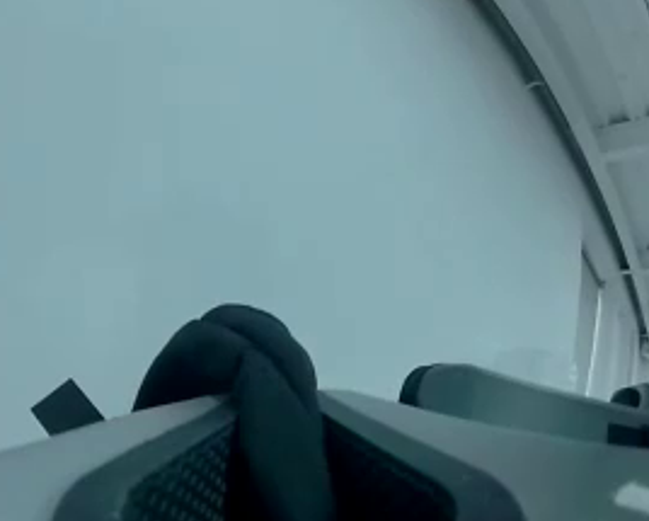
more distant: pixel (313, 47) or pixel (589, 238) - pixel (589, 238)
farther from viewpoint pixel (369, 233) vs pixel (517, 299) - pixel (517, 299)
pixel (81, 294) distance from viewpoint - 47.6 centimetres
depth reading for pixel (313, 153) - 77.3 centimetres
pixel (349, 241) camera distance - 83.2 centimetres
